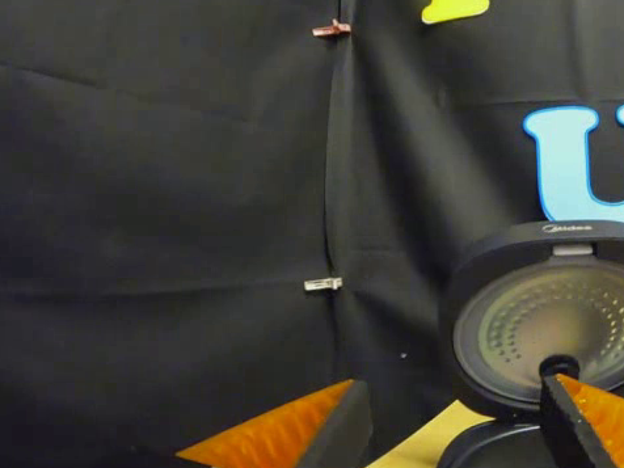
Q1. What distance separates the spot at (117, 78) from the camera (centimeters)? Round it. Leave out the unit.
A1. 71

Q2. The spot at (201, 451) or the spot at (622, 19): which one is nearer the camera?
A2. spot at (201, 451)

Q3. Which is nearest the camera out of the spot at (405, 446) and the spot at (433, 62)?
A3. spot at (405, 446)

